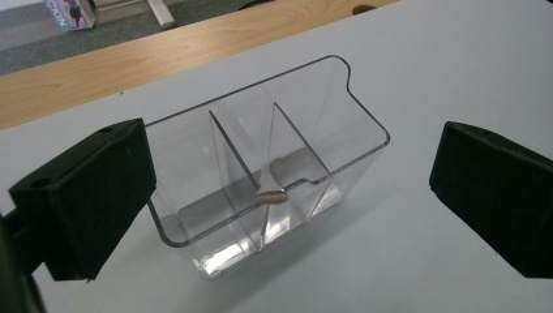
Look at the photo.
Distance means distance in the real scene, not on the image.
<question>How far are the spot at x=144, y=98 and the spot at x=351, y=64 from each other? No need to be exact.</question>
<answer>Best guess: 22 cm.</answer>
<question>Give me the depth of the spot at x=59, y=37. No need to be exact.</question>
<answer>The camera is 124 cm from the spot at x=59, y=37.</answer>
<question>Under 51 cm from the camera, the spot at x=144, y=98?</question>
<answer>Yep</answer>
